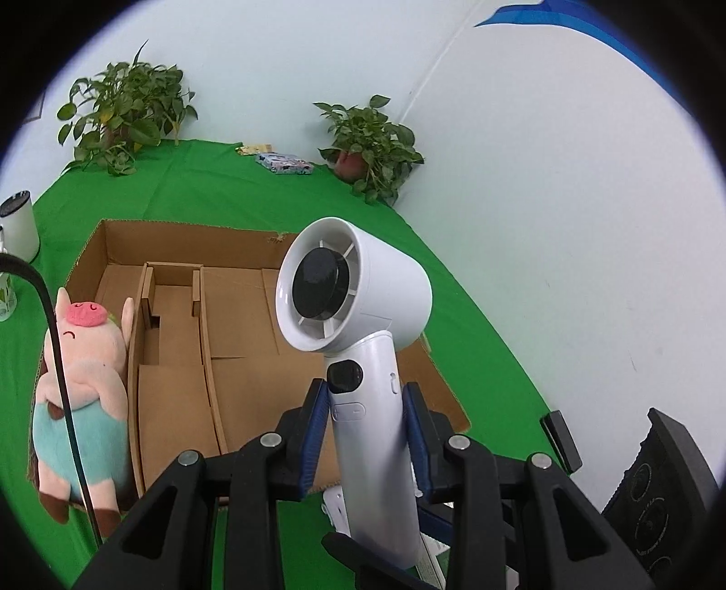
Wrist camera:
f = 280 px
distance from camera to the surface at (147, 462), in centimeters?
Looks like 13.9 centimeters.
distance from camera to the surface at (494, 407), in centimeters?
Looks like 47.7 centimeters.
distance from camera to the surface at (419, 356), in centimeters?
Looks like 37.7 centimeters.
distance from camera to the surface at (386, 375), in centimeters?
Looks like 10.4 centimeters.
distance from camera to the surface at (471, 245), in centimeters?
Looks like 78.9 centimeters.
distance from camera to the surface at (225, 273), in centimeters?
Looks like 39.0 centimeters.
